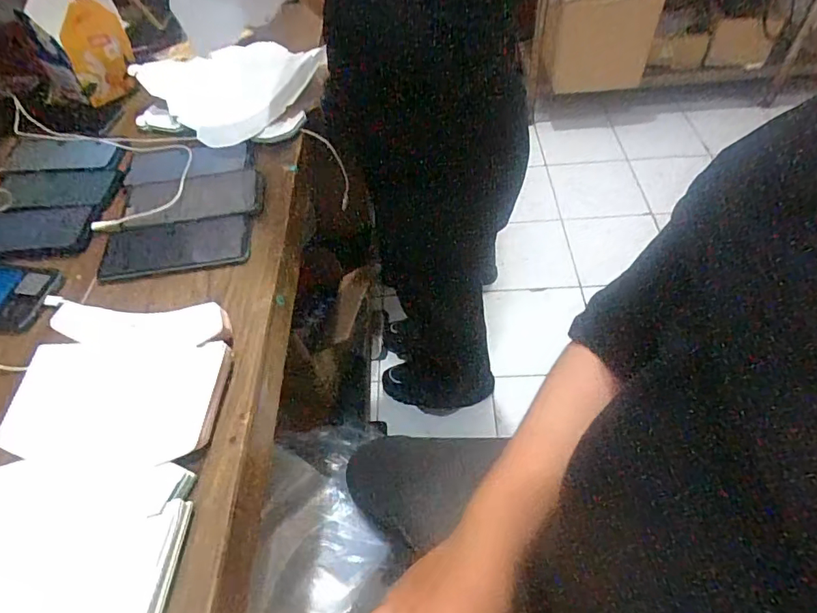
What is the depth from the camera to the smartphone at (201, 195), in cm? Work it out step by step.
Edges: (126, 204), (263, 189)
Physical size across the view ≈ 16.7 cm
Size in the image = sqrt((263 - 126)^2 + (204 - 189)^2) = 138 px
Focal length ≈ 500 px
Depth = focal length * physical size / size in the image = 500 * 16.7 / 138 = 60.5 cm
